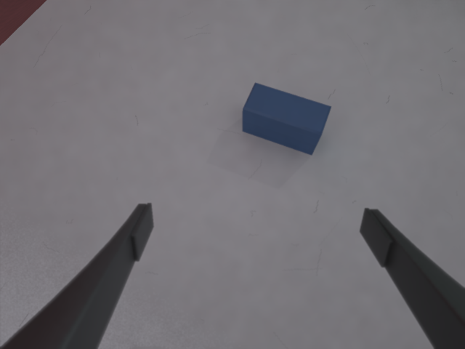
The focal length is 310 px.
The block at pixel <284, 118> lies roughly 3.0 inches from the fingertips.
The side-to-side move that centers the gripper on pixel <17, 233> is 5.5 inches to the left.
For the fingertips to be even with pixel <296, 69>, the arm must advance 5.2 inches.
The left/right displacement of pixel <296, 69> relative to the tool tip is 1.4 inches to the right.
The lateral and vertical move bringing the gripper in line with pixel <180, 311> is 1.5 inches to the left and 2.8 inches down.
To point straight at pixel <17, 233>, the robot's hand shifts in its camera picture down.
